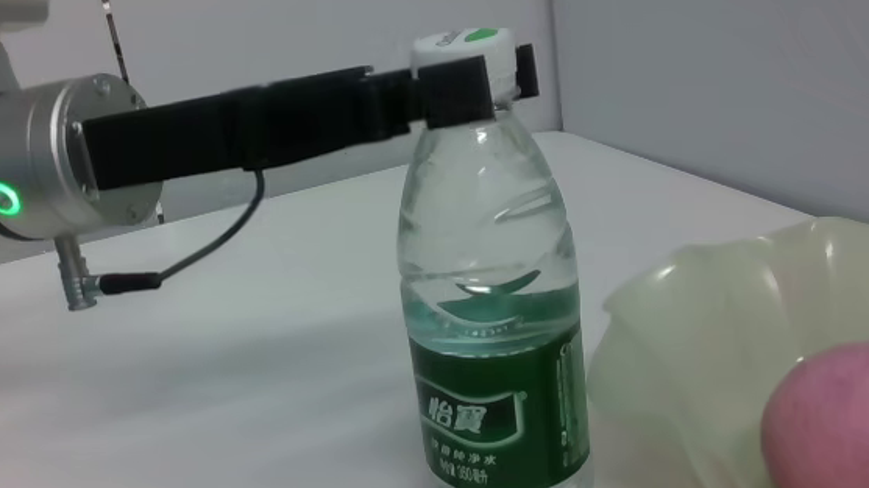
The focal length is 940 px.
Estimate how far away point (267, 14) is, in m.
0.754
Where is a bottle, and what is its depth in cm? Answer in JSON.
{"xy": [485, 245], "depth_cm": 29.3}
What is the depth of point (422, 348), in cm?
31.4
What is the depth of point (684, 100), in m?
0.672
